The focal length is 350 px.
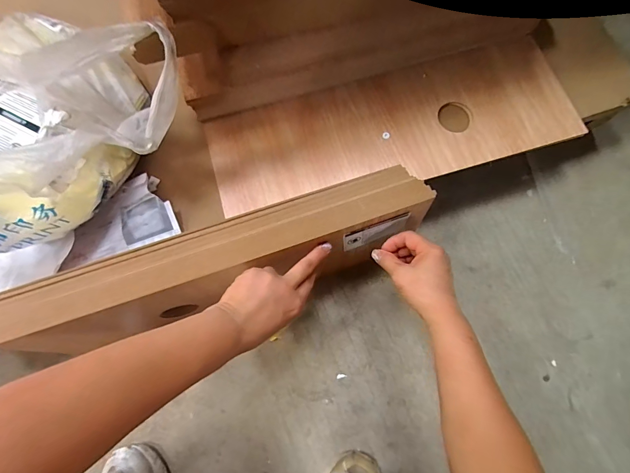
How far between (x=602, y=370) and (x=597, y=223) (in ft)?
0.787

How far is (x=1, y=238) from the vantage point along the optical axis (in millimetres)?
375

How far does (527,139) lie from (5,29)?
746 mm

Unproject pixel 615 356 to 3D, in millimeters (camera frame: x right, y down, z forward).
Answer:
(471, 187, 548)

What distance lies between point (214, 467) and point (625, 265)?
73.8 centimetres

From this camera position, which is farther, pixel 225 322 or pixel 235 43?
pixel 235 43

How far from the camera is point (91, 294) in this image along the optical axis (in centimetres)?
38.7

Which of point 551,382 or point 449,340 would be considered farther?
point 551,382

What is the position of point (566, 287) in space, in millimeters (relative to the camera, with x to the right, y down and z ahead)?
(412, 84, 574)

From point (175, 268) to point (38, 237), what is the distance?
159 millimetres

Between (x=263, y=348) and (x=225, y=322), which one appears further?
(x=263, y=348)

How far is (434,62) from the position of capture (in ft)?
1.753

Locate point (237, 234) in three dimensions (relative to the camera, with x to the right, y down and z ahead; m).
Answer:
(-0.092, -0.002, 0.412)

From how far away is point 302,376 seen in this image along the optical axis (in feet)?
1.784

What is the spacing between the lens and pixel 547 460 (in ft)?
1.646

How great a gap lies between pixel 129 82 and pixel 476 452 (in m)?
0.619

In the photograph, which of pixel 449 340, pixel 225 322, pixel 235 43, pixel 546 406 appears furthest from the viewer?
pixel 546 406

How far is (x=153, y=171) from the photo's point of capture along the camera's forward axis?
0.506 m

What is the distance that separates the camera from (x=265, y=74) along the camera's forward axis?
18.93 inches

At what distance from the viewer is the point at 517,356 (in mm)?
548

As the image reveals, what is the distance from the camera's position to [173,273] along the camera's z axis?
1.322 ft

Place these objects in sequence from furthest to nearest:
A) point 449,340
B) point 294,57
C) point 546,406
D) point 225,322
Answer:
1. point 546,406
2. point 294,57
3. point 449,340
4. point 225,322

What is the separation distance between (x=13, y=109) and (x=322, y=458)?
638 millimetres
